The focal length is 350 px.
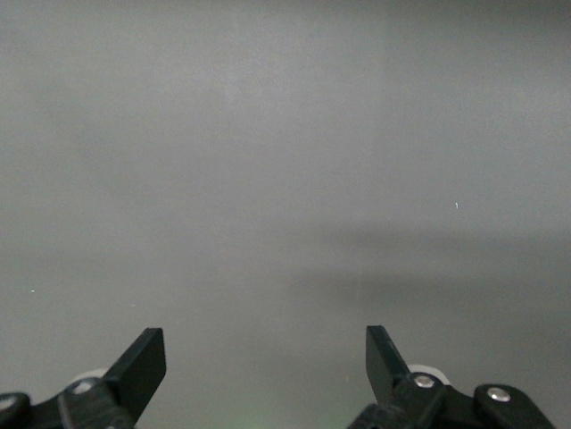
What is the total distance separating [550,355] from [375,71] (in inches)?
19.96

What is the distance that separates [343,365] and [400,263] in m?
0.198

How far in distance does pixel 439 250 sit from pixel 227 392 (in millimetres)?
432

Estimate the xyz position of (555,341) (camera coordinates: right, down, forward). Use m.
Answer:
(0.410, 0.189, 0.526)

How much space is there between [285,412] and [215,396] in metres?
0.128

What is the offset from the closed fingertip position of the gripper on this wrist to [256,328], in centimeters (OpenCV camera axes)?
(-4.3, 12.1, 41.0)

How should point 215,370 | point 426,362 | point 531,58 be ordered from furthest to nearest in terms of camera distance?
point 215,370, point 426,362, point 531,58

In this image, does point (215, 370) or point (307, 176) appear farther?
point (215, 370)

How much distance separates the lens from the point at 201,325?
58.4 centimetres

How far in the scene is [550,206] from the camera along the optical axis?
0.485 metres

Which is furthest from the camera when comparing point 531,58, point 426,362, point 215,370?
point 215,370

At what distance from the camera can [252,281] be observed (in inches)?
21.92

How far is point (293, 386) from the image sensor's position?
0.591 m

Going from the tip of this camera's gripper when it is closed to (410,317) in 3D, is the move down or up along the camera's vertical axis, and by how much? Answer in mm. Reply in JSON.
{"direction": "down", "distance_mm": 94}

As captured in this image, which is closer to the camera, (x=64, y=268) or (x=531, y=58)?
(x=531, y=58)

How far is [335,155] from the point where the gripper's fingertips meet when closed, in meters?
0.378

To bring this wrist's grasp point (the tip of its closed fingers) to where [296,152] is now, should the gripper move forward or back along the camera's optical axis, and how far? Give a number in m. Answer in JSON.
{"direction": "forward", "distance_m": 0.342}

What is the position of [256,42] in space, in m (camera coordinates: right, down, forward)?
(-0.044, -0.245, 0.480)

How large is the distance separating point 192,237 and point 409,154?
353 millimetres

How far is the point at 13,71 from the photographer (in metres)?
0.526

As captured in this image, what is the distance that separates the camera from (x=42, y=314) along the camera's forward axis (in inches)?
24.19

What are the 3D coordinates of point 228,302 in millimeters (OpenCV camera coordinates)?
(-98, 138, 570)

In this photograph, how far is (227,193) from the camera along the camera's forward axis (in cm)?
53.1

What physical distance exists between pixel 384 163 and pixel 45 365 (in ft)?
2.302

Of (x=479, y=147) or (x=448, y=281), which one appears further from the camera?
(x=448, y=281)

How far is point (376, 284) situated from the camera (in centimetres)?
53.6

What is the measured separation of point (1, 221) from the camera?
1.910 ft
